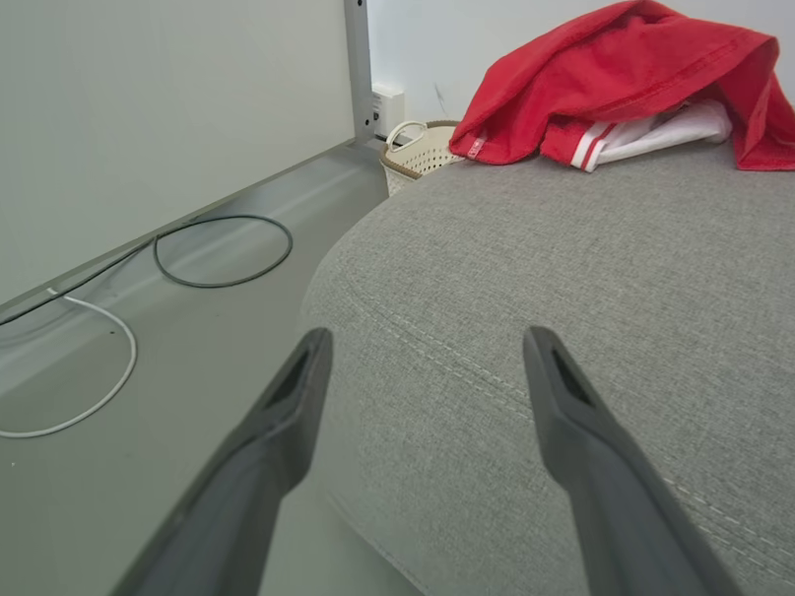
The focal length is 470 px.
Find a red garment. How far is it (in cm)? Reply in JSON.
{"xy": [633, 59], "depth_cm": 28.7}
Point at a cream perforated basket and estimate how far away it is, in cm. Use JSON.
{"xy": [419, 155], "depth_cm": 82.8}
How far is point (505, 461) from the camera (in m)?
0.21
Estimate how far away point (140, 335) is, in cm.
62.5
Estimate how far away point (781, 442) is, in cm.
17.9
